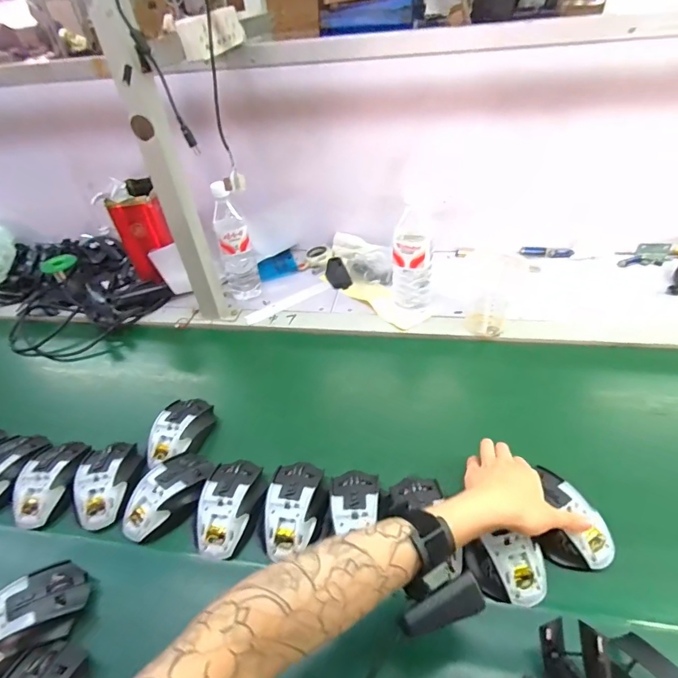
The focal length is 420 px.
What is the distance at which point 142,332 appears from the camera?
824mm

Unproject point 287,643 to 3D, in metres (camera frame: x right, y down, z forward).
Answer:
(-0.035, 0.206, 0.286)

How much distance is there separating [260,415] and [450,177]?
57.9 centimetres

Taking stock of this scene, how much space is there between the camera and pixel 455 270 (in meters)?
0.853

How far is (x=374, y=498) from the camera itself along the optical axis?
476 mm

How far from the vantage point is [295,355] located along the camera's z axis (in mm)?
773

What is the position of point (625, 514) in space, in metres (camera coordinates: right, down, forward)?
(0.342, 0.209, 0.503)

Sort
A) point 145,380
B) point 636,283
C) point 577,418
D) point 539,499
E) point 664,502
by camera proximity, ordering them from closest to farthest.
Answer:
point 539,499 < point 664,502 < point 577,418 < point 145,380 < point 636,283

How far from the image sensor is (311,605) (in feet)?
0.953

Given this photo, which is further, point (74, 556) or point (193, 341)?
point (193, 341)

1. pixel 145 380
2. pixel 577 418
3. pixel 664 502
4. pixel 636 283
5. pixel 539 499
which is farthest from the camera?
pixel 636 283

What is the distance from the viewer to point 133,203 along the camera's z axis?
0.795 meters

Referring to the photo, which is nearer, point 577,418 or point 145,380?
point 577,418

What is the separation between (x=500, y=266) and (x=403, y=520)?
656mm

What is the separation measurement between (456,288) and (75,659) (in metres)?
0.738

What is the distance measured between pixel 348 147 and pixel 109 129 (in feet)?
2.942

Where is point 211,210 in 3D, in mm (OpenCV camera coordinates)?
(-227, -229, 750)

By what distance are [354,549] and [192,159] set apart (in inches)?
24.38

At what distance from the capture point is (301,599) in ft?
0.950

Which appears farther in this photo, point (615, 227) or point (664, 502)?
point (615, 227)

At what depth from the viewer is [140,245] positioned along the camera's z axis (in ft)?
2.815

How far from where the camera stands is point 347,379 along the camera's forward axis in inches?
31.17

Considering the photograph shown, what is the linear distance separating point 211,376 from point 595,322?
0.675 meters
